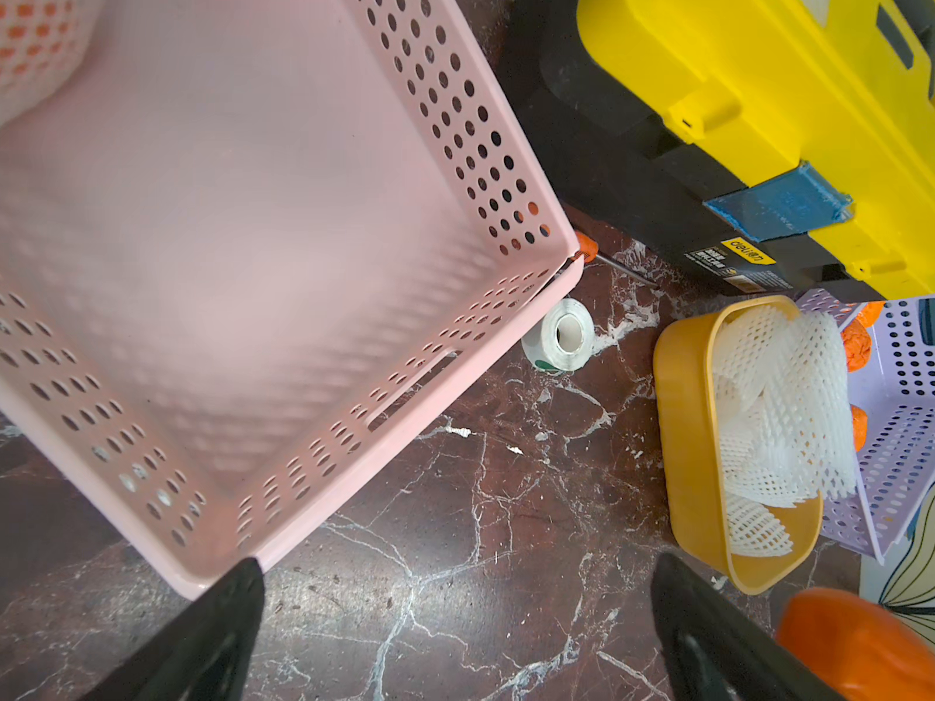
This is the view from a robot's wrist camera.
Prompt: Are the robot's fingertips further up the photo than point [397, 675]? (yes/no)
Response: Yes.

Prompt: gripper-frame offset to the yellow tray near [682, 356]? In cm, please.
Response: right: 20.1 / down: 7.5 / forward: 24.7

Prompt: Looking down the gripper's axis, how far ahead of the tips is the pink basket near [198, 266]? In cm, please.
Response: 15.9

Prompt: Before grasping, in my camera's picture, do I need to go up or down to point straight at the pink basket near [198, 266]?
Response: up

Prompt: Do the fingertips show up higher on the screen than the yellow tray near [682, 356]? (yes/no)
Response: No.

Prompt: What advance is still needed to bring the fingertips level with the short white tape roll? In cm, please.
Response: 21.1

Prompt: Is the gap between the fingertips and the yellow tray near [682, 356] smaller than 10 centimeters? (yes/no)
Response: No.

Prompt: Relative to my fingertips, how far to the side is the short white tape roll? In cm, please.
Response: right: 7.8

